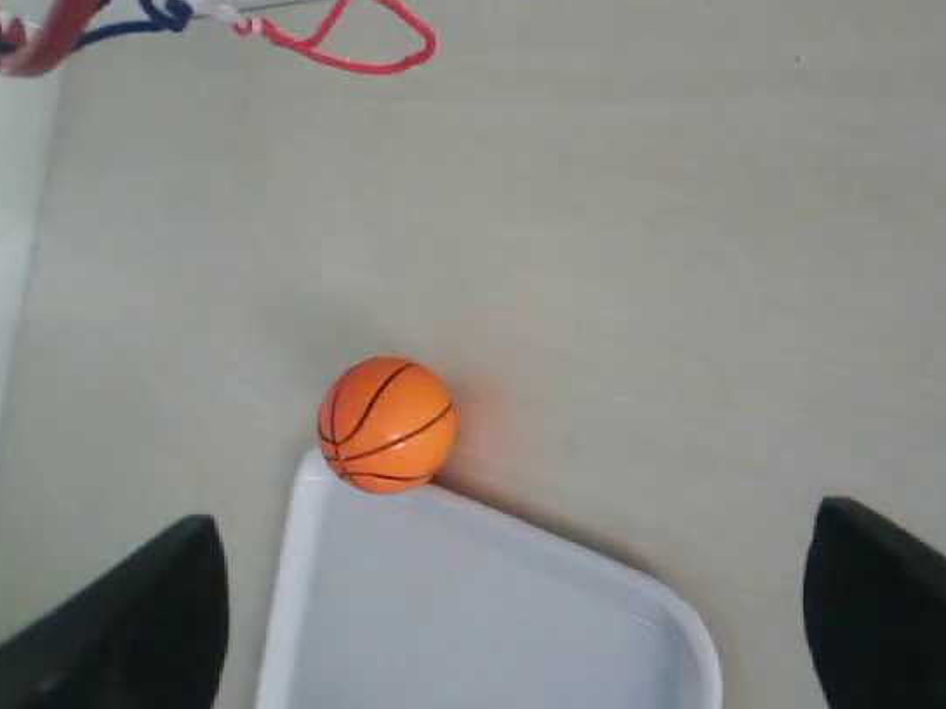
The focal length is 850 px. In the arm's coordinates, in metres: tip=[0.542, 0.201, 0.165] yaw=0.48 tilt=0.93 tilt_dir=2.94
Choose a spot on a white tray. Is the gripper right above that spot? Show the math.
White tray: at (484, 655)
Where the gripper would land: (934, 536)
Offset right in the image ~ -0.178 m
Offset up in the image ~ -0.056 m
Image right, in the arm's axes = (cos(yaw), sin(yaw)) = (cos(0.48), sin(0.48)) = (0.887, 0.462)
Image up, in the arm's axes = (-sin(yaw), cos(yaw)) = (-0.462, 0.887)
Move = offset right * image right + offset up * image up = -0.178 * (0.887, 0.462) + (-0.056) * (-0.462, 0.887) = (-0.132, -0.132) m
Goal = tip + move = (0.542, 0.201) + (-0.132, -0.132) = (0.410, 0.069) m
Distance to move = sqrt((-0.132)**2 + (-0.132)**2) = 0.187 m
Lined up (within 0.02 m)? 0.187 >= 0.02, so no
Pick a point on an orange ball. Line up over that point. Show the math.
Orange ball: at (386, 421)
Where the gripper would land: (934, 536)
Offset right in the image ~ -0.176 m
Offset up in the image ~ 0.035 m
Image right, in the arm's axes = (cos(yaw), sin(yaw)) = (cos(0.48), sin(0.48)) = (0.887, 0.462)
Image up, in the arm's axes = (-sin(yaw), cos(yaw)) = (-0.462, 0.887)
Move = offset right * image right + offset up * image up = -0.176 * (0.887, 0.462) + 0.035 * (-0.462, 0.887) = (-0.172, -0.050) m
Goal = tip + move = (0.542, 0.201) + (-0.172, -0.050) = (0.370, 0.151) m
Distance to move = sqrt((-0.172)**2 + (-0.050)**2) = 0.179 m
Lined up already (within 0.02 m)? 0.179 >= 0.02, so no
